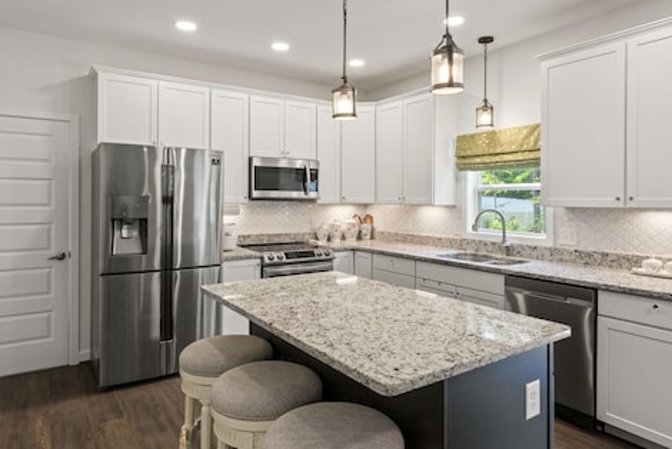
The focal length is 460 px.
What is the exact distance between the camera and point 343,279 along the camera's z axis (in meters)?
2.72

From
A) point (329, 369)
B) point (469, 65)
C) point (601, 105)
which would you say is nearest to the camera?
point (329, 369)

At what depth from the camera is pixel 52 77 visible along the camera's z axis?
3.81 metres

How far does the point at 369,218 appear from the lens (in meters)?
5.50

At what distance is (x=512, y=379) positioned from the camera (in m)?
1.64

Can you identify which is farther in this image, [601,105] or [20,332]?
[20,332]

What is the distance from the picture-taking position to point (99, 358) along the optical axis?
11.4ft

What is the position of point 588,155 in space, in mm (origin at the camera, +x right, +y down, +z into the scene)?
(1689, -466, 3009)

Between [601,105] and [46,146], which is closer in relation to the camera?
[601,105]

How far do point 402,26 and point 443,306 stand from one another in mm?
2393

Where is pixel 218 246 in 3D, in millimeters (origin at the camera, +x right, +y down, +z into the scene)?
(-996, 182, 3909)

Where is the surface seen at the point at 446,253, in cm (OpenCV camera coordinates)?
(101, 26, 417)

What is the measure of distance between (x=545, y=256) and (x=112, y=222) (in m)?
3.39

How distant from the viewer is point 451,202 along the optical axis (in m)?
4.45

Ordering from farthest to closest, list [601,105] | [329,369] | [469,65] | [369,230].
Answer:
[369,230], [469,65], [601,105], [329,369]

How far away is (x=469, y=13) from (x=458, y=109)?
1283mm

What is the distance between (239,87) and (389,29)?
160cm

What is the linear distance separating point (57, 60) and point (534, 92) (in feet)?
13.1

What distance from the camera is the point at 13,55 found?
3656 mm

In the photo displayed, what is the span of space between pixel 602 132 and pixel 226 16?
2.74m

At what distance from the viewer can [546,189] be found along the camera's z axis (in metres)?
3.31

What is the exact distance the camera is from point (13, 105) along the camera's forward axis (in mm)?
3676

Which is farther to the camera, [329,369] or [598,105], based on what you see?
[598,105]
